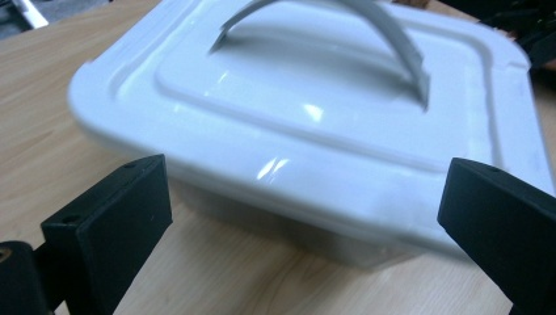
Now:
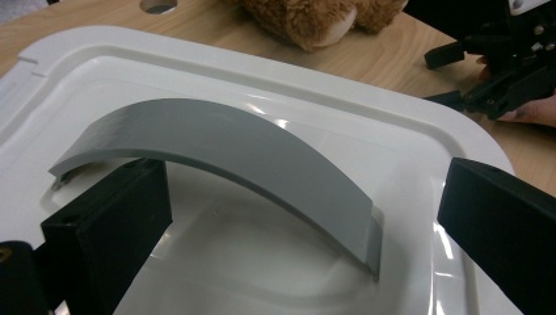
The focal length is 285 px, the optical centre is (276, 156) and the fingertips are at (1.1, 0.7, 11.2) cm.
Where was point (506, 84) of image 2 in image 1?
[531, 43]
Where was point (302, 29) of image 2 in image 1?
out of view
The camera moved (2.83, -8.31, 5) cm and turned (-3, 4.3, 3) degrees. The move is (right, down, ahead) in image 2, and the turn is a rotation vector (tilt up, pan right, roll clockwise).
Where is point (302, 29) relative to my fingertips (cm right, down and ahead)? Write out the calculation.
In image 1: out of view, so can't triangulate
Depth by eye ≈ 26.0 cm
Right of the camera = (x - centre x) * depth / focal length = (302 - 276) * 26.0 / 285 = 2.4 cm
Down from the camera = (y - centre y) * depth / focal length = (29 - 156) * 26.0 / 285 = -11.6 cm
Offset = (right, down, depth) - fingertips = (2.4, -11.6, 26.0) - (1.1, 0.7, 11.2) = (1.3, -12.3, 14.8) cm
Is that point where the fingertips would close? no
